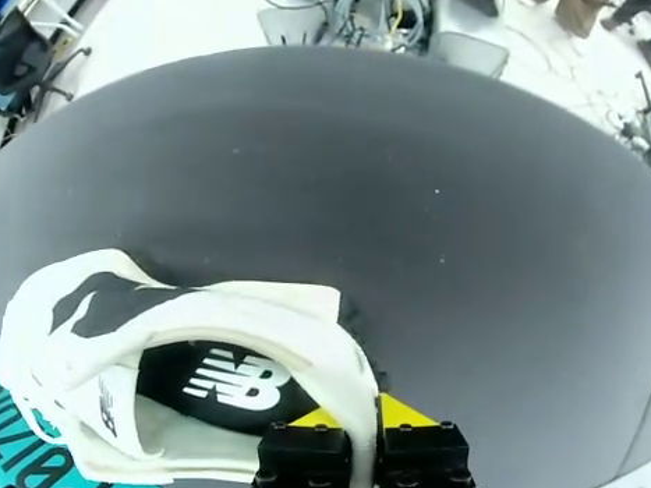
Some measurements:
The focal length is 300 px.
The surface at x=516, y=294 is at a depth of 16.5 cm.
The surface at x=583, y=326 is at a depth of 15.7 cm.
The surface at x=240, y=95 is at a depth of 19.4 cm.
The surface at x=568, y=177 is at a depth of 16.6 cm.
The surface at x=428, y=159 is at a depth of 17.7 cm.
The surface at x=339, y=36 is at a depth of 81.2 cm.
